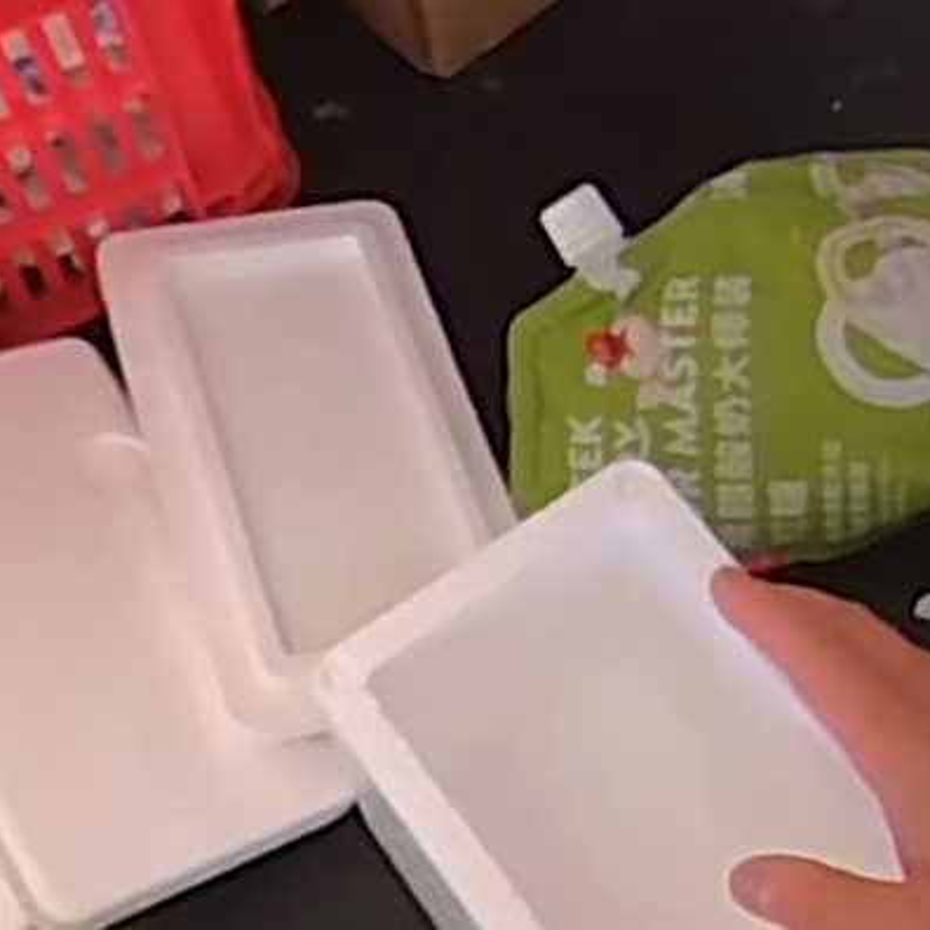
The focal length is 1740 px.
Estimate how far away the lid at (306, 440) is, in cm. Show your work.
Edges: (147, 229), (317, 735)
Actual size ~ 20.3 cm
Size in pixels = sqrt((317 - 147)**2 + (735 - 229)**2) = 534 px
Depth = focal length * actual size / size in pixels = 1740 * 20.3 / 534 = 66.1 cm
